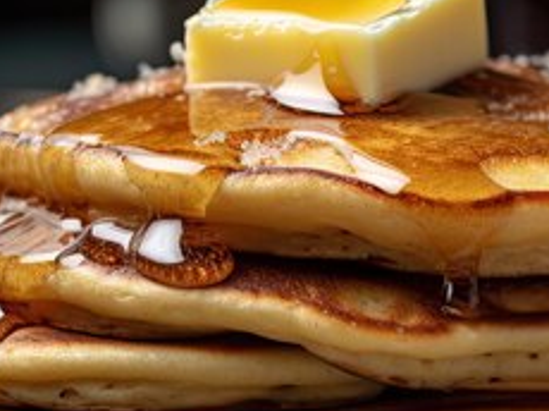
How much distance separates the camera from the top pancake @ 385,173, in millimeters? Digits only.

535

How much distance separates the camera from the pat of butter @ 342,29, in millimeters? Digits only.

568

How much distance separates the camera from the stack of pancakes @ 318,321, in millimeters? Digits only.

528

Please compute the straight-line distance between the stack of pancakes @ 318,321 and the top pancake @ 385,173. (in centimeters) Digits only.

2.2

